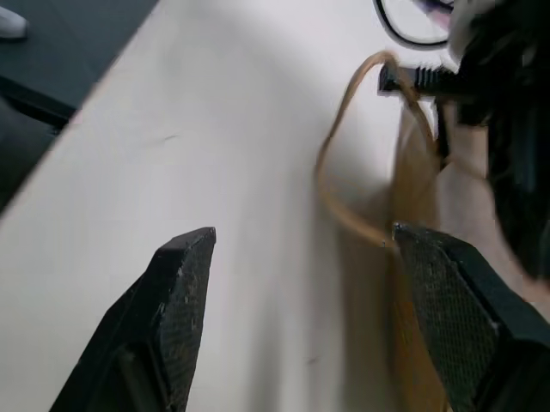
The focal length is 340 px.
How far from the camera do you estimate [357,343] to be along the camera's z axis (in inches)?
8.23

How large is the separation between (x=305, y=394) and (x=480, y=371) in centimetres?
13.4

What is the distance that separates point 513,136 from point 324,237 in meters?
0.129

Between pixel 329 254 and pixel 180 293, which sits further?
pixel 329 254

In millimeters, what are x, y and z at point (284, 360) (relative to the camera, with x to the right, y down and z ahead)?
(7, 82, 178)

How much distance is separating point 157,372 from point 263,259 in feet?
0.449

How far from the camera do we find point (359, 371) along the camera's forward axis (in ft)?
0.659

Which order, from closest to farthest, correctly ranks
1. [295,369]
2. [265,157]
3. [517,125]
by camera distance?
[517,125], [295,369], [265,157]

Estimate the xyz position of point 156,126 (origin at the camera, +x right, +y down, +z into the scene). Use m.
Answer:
(-0.066, -0.046, 0.195)

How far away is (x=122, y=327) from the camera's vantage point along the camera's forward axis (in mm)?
60

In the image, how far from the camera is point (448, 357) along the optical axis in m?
0.072

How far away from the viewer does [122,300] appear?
0.065 meters

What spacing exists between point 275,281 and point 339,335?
0.173 feet

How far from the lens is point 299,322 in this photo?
0.634ft

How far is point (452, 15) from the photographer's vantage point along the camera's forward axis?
150 mm

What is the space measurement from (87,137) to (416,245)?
0.530ft

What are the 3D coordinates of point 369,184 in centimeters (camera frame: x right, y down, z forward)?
(8.2, -1.8, 28.3)

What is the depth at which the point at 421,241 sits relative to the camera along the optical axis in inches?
3.43

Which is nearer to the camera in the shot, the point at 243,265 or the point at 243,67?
the point at 243,265

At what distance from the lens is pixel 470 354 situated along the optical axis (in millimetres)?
65

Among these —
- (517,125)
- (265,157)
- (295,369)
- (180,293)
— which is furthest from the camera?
(265,157)

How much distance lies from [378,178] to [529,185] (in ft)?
0.588

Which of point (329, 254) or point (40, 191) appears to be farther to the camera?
point (329, 254)
